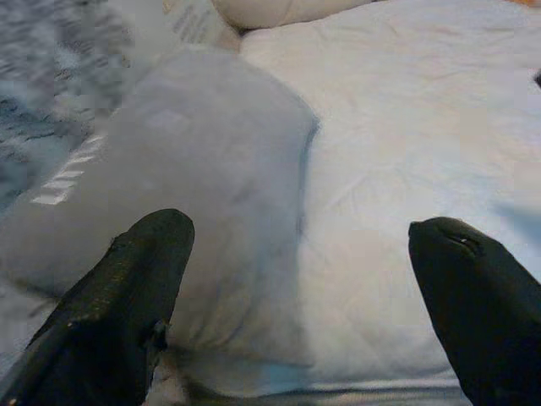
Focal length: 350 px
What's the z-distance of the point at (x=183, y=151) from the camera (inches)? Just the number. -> 11.2
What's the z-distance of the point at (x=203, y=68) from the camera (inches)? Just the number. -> 15.2
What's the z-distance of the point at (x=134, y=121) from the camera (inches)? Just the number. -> 11.5
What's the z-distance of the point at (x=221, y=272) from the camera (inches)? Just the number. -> 10.1
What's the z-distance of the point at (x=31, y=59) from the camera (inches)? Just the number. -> 12.9
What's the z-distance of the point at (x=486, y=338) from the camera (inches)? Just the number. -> 2.7
